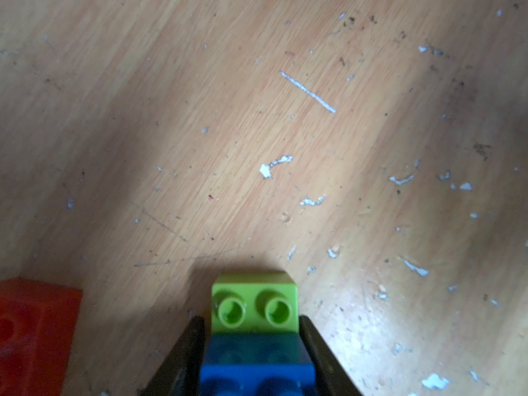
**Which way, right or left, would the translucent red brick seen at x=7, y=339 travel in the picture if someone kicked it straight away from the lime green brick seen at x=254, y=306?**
left

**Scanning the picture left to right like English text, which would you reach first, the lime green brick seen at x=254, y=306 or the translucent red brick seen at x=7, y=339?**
the translucent red brick

